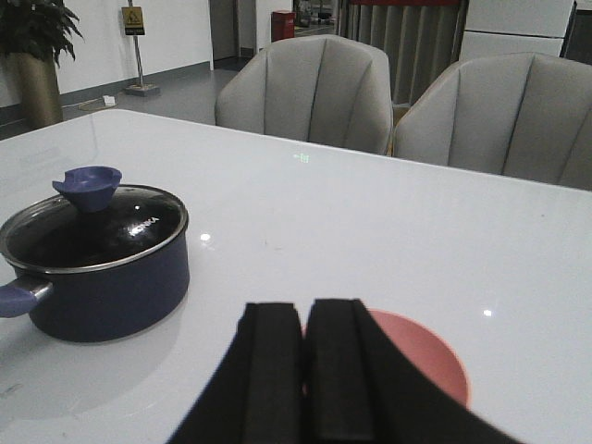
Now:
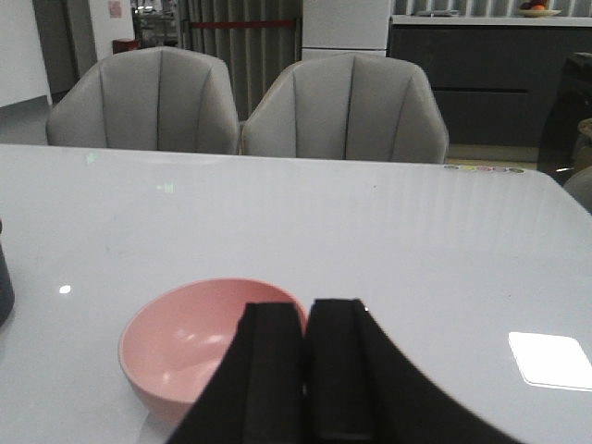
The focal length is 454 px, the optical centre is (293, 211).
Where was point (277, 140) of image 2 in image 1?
[429, 140]
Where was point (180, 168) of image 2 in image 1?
[332, 165]
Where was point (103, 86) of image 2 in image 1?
[267, 71]
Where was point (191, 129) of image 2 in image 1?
[343, 119]
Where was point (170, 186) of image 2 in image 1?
[322, 183]
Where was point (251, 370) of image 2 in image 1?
on the gripper
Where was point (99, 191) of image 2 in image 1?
[259, 180]
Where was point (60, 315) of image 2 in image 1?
[225, 304]
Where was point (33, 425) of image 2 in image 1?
hidden
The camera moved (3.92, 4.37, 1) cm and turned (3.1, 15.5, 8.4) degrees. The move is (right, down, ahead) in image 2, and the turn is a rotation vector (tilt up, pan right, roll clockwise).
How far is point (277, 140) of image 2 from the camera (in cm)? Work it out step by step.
Match in image 1: (429, 140)
Lens distortion: small
With the camera's turn undone = (429, 140) rotated by (-3.1, -15.5, -8.4) degrees = (293, 158)
Parallax in y = 158 − 140 = 18 px
Pixels from centre = 158 − 211 = -53 px
Depth = (focal length × move down − pixels from centre × move ahead) ÷ parallax = (454 × 4.37 − (-53) × 1) ÷ 18 = (1983.98 − (-53)) ÷ 18 = 2036.98 ÷ 18 = 113.2 cm
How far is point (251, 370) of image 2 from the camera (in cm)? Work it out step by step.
Match in image 1: it moves with the camera, so can't triangulate
Depth ≈ 8.7 cm
